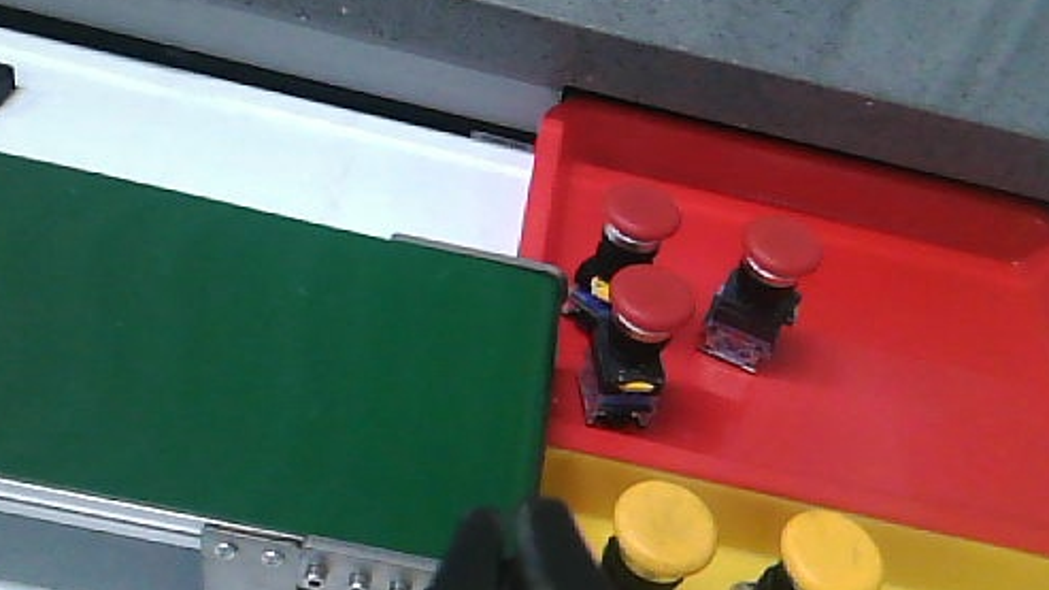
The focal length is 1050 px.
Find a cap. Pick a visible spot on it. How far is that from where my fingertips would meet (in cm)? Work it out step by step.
Where the fingertips would meet: pixel (537, 589), depth ≈ 11.7 cm
Cap: pixel (660, 518), depth ≈ 37.3 cm
Ahead = object depth - fingertip depth = 37.3 - 11.7 = 25.6 cm
Right of the fingertips ≈ 5.1 cm
Down from the fingertips ≈ 4.5 cm
Total distance = sqrt(ahead^2 + right^2 + down^2) = sqrt(25.6^2 + 5.1^2 + 4.5^2) = 26.5 cm
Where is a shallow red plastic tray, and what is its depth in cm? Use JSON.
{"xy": [950, 390], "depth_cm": 55.3}
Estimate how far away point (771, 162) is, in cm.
61.1
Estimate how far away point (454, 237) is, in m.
0.57
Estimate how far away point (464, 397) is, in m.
0.40
